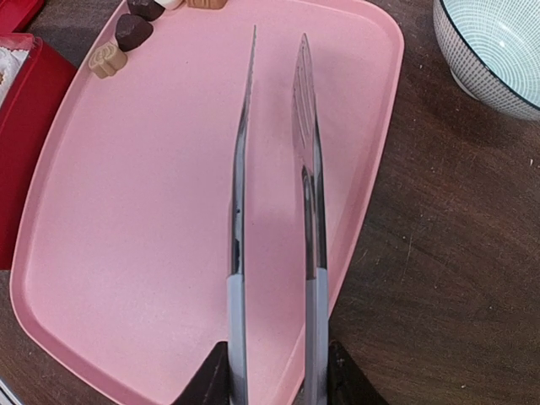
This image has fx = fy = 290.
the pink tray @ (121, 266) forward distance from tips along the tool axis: 64 millimeters.
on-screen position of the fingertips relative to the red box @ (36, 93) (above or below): Below.
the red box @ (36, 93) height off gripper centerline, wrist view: 99 millimeters up.
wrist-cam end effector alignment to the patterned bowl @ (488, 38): 151 millimeters right and 137 millimeters up.
